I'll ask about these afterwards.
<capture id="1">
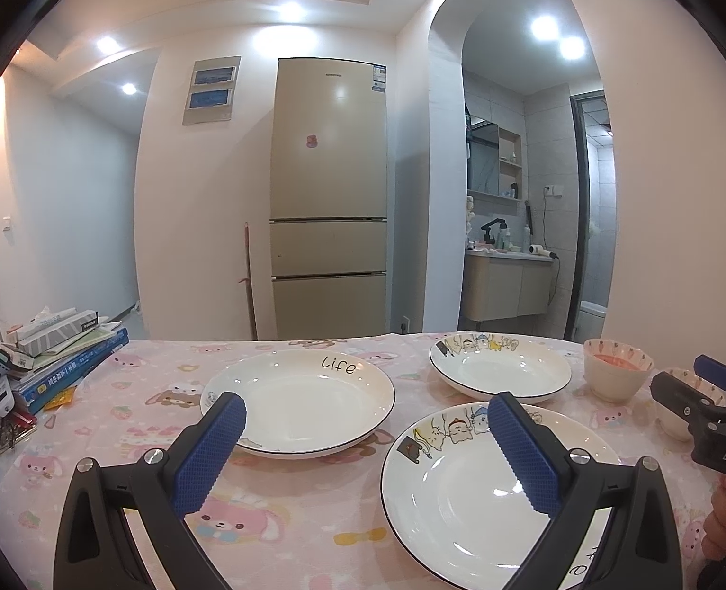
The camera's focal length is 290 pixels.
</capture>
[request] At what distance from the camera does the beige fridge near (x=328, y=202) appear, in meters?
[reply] 1.22 metres
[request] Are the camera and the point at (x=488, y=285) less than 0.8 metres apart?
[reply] Nope
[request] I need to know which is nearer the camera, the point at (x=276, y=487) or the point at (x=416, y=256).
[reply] The point at (x=276, y=487)
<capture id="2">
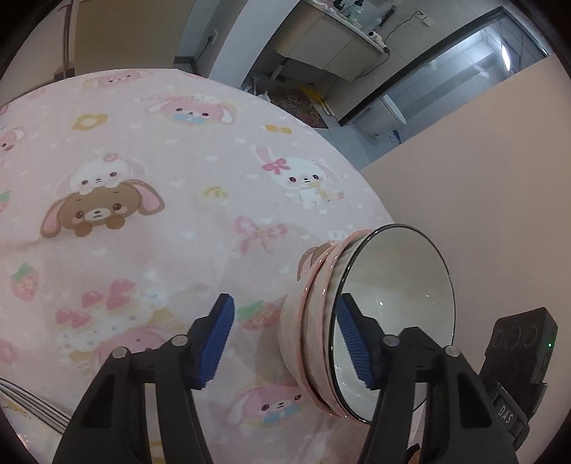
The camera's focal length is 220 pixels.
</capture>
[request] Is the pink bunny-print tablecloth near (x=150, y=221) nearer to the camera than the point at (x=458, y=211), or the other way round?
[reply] The pink bunny-print tablecloth near (x=150, y=221)
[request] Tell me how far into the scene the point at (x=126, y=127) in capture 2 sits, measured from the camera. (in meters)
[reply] 0.14 metres
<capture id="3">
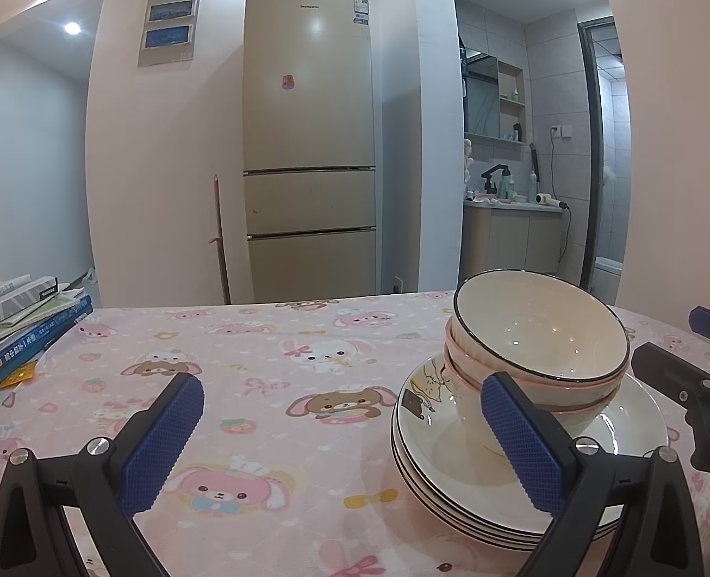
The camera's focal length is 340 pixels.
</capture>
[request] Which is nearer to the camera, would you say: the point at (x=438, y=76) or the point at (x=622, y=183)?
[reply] The point at (x=438, y=76)
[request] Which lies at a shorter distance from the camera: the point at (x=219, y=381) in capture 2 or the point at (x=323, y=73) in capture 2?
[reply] The point at (x=219, y=381) in capture 2
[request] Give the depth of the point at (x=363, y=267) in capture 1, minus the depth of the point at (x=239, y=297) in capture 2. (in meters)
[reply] 1.17 metres
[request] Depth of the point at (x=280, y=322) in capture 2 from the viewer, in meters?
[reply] 0.16 metres
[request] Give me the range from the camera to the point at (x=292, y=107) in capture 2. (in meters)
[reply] 1.52 metres
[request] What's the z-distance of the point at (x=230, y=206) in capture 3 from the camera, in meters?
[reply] 1.46 metres
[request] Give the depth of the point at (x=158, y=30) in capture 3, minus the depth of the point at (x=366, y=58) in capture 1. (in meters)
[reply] -0.38 metres
